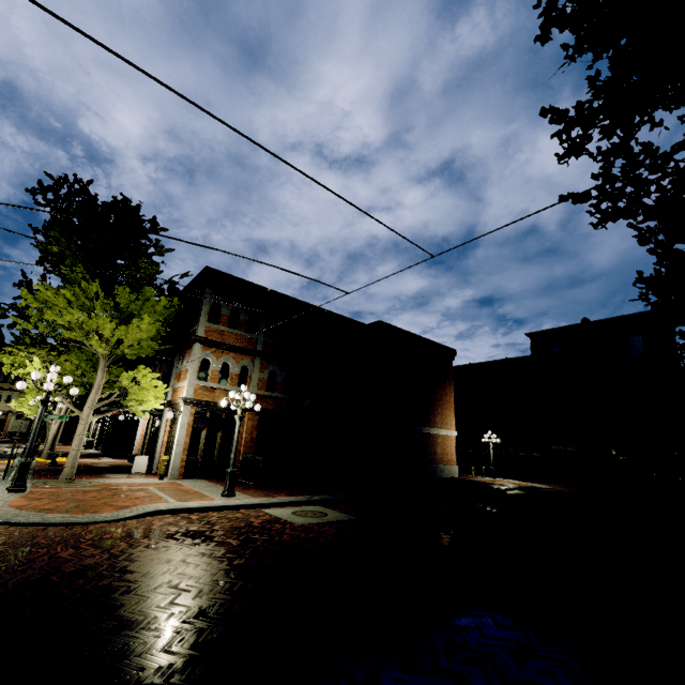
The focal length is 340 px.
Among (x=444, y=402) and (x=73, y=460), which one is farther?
(x=444, y=402)

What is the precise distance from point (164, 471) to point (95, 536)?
315 inches

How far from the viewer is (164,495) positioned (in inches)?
425

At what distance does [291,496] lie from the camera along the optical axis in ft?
40.7

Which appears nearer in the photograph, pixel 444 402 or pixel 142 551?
pixel 142 551

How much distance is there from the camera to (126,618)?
3881 millimetres

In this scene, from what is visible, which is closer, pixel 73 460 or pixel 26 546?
pixel 26 546

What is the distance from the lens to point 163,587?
471 cm

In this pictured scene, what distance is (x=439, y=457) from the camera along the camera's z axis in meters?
26.2

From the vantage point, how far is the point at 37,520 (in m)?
7.33

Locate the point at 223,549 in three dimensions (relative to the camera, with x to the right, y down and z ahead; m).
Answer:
(-2.24, 3.88, 6.42)

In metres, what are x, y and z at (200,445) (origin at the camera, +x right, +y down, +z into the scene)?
(-6.40, 4.66, 15.45)

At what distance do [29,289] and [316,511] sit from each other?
948 inches

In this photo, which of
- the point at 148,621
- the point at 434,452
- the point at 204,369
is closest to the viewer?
the point at 148,621

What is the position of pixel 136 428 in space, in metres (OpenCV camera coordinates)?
(-15.42, 6.45, 25.64)

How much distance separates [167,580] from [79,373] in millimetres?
11294

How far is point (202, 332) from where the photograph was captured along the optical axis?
52.6 ft

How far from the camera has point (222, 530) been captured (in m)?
7.74

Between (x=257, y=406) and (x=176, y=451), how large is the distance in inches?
198

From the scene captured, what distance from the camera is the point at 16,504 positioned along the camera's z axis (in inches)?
346

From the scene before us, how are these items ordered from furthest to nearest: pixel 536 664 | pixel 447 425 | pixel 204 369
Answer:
pixel 447 425 → pixel 204 369 → pixel 536 664

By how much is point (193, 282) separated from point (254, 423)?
810cm

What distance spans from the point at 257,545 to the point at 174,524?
2459mm
